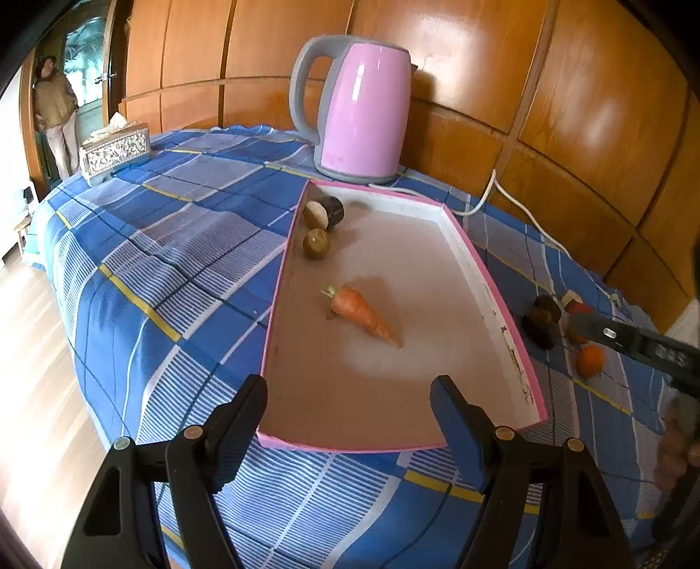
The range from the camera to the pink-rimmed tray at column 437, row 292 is 251 mm.
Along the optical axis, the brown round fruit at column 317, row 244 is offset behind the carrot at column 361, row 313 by 40 mm.
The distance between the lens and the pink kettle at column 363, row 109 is 317 mm.
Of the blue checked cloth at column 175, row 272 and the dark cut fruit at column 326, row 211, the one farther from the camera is the dark cut fruit.
